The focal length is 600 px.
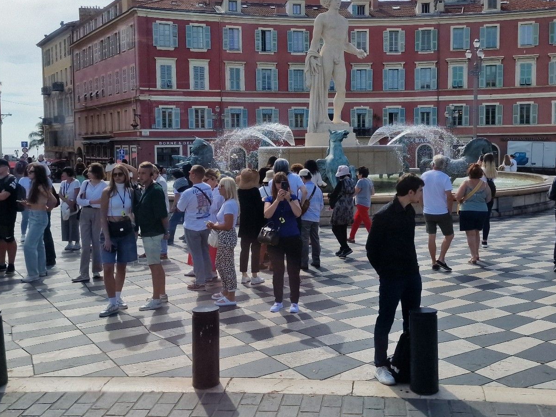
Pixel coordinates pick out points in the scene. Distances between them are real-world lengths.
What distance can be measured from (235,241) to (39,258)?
3.64 meters

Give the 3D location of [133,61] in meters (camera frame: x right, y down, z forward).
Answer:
(-10.62, -10.84, 44.23)

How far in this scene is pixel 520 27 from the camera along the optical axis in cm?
4355

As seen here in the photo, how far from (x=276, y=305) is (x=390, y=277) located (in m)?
2.41

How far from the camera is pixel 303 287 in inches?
331

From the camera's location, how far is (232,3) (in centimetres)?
4493

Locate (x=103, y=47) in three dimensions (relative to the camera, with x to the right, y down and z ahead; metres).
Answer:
(-14.58, -13.54, 50.39)

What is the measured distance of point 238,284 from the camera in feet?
29.4

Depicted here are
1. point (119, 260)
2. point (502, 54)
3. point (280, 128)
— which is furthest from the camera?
point (502, 54)

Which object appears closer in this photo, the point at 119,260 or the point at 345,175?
the point at 119,260

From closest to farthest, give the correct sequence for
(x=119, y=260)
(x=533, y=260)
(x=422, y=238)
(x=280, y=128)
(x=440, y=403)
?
1. (x=440, y=403)
2. (x=119, y=260)
3. (x=533, y=260)
4. (x=422, y=238)
5. (x=280, y=128)

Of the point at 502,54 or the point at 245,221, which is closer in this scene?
the point at 245,221

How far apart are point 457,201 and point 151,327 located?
16.4 ft

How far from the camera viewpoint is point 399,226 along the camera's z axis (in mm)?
5000

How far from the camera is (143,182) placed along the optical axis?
830 centimetres

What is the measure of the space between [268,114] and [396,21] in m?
12.3

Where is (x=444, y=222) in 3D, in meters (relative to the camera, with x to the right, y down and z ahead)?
(2.48, 0.21, 8.92)

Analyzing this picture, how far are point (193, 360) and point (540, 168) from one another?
41790 mm

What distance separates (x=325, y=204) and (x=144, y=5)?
1326 inches

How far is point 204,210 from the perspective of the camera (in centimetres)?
786

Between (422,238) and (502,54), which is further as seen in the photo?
(502,54)

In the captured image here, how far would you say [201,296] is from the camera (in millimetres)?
8126

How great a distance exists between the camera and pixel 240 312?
7326 millimetres
